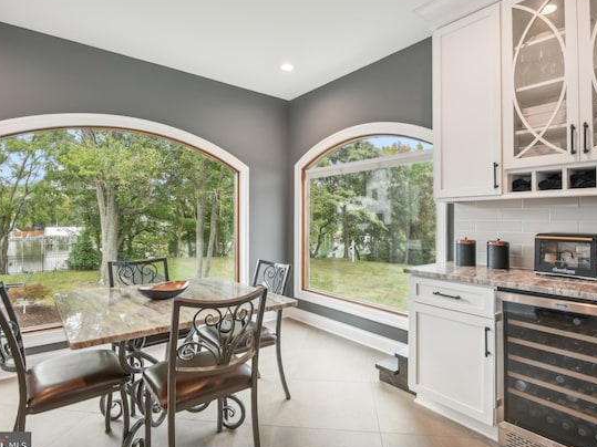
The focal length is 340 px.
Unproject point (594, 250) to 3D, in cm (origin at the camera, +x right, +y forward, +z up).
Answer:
(169, 191, -15)

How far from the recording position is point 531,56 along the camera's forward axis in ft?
7.01

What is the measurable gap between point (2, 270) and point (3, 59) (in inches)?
71.6

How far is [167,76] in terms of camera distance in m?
3.75

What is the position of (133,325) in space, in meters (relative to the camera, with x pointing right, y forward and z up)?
(-0.82, 1.75, -0.51)

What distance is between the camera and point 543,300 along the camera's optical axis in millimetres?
1808

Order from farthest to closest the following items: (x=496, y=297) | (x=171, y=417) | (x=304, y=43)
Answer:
(x=304, y=43) > (x=496, y=297) > (x=171, y=417)

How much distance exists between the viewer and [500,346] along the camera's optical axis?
1.99 meters

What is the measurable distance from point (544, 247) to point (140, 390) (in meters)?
2.67

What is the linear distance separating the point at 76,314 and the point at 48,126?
2.06 metres

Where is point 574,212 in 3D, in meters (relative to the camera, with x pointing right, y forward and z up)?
(1.82, 2.21, 0.07)

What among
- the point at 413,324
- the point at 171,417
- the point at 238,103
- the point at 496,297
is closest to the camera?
the point at 171,417

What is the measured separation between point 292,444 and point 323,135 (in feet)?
10.5

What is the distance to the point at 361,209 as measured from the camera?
3964 mm

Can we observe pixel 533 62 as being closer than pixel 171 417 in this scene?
No

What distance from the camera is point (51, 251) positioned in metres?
3.40

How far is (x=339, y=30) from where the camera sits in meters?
2.97

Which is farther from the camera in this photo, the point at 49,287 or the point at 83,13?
the point at 49,287

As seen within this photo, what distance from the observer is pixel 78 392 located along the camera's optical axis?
176cm

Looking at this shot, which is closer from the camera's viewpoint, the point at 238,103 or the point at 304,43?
the point at 304,43

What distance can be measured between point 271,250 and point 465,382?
290cm

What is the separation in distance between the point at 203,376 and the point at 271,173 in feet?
10.4

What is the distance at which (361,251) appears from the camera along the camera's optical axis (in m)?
3.97
